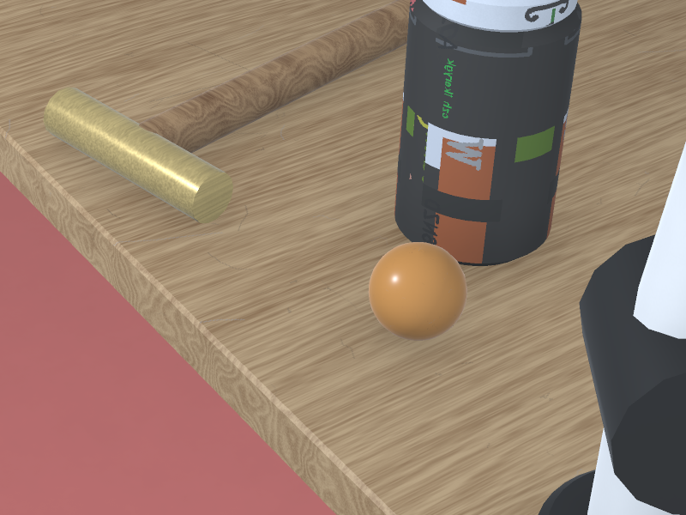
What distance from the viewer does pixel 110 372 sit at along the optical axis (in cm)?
204.3

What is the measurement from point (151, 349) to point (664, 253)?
5.439 ft

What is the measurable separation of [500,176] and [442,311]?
7.3 centimetres

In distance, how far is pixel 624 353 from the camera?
0.483m

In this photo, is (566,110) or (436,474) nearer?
(436,474)

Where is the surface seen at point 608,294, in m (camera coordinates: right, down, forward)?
(0.086, 0.012, 0.507)

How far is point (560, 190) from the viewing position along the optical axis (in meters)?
0.789

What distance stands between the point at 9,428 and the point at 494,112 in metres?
1.387

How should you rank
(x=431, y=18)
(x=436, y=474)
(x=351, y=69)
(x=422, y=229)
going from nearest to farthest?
(x=436, y=474) → (x=431, y=18) → (x=422, y=229) → (x=351, y=69)

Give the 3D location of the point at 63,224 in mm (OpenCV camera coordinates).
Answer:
(-139, -16, 782)

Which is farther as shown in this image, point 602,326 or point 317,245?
point 317,245

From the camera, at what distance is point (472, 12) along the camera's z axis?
0.656 meters

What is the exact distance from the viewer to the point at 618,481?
514 mm

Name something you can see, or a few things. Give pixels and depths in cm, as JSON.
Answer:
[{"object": "ball", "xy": [418, 291], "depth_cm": 66.0}]

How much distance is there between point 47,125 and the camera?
2.613 feet

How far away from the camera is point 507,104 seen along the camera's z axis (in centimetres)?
67.6

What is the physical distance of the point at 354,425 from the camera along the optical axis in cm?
64.2

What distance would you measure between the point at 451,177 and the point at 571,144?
0.144 metres
